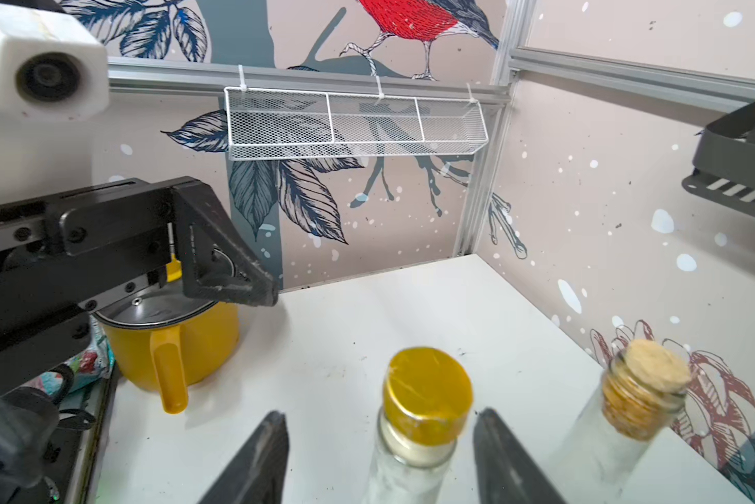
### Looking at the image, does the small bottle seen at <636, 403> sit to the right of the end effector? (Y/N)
Y

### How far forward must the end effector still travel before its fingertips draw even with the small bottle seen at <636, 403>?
1.5 inches or so.

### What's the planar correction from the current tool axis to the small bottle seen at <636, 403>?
It's 4.2 inches right and 1.6 inches down in the gripper's frame.

